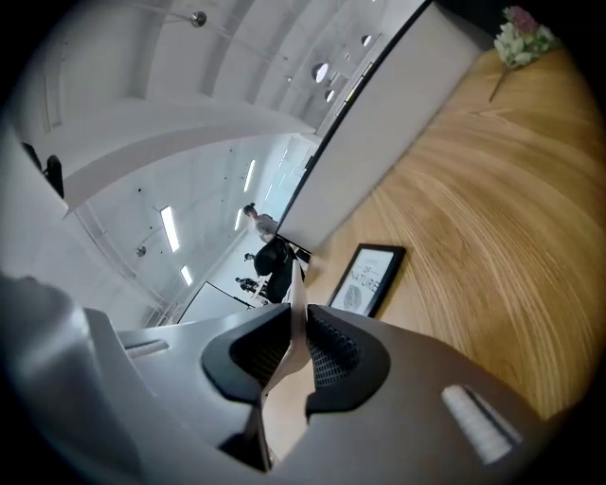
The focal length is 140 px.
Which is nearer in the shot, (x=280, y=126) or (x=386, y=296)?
(x=386, y=296)

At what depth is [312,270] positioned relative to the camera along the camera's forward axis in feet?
2.178

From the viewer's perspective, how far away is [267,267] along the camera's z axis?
2.619 ft

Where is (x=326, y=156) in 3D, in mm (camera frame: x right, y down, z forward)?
(89, -314, 504)

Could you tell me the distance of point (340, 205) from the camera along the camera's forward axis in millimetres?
611

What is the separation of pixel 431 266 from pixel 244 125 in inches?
97.01

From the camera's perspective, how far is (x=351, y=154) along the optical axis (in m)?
0.470

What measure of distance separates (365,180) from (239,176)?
6158 millimetres

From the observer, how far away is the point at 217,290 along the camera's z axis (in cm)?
229.7

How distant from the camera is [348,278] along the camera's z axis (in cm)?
35.0

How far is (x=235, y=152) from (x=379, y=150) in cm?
540.2

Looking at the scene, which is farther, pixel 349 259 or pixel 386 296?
pixel 349 259

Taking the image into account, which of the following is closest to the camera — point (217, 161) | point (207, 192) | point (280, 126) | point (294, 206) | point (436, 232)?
point (436, 232)

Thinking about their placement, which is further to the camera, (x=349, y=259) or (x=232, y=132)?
(x=232, y=132)

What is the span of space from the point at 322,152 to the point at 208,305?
276.4 centimetres

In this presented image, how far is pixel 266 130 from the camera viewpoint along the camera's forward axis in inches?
92.71

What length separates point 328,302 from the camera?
36.6 centimetres

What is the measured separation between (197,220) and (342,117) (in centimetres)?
549.4

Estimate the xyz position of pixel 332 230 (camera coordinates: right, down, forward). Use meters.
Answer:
(0.149, -0.039, 0.704)

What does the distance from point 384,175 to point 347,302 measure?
1.501ft

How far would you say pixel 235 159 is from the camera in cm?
455.3

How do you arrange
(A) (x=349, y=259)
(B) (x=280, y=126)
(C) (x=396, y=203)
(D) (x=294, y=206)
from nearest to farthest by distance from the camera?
(C) (x=396, y=203)
(A) (x=349, y=259)
(D) (x=294, y=206)
(B) (x=280, y=126)

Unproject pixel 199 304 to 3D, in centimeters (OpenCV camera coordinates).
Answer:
(-178.0, 113.8, 201.1)
